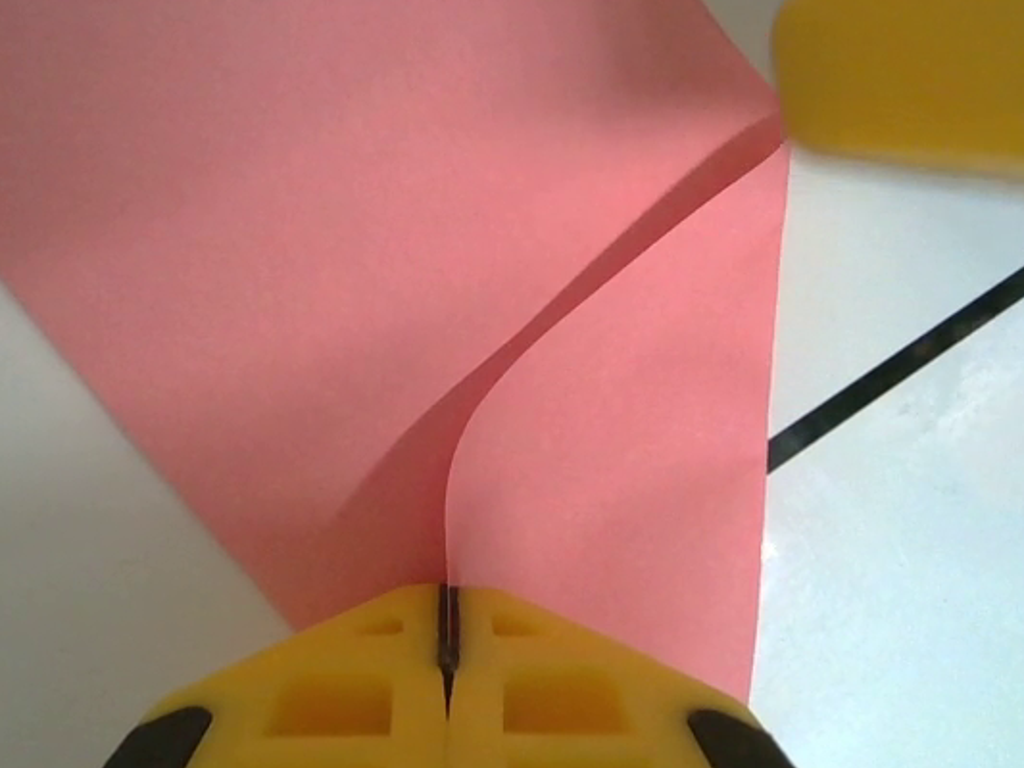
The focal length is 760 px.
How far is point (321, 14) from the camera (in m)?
0.098
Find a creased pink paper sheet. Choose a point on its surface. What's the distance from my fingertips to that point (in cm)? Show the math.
Where the fingertips would meet: at (449, 624), depth ≈ 9.4 cm
Creased pink paper sheet: at (346, 171), depth ≈ 9.8 cm
Ahead = object depth - fingertip depth = 9.8 - 9.4 = 0.4 cm
Right of the fingertips ≈ -1.3 cm
Down from the fingertips ≈ -5.7 cm
Total distance = √(ahead² + right² + down²) = √(0.4² + (-1.3)² + (-5.7)²) = 5.9 cm
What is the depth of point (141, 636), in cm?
9.1
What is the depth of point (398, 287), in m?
0.098
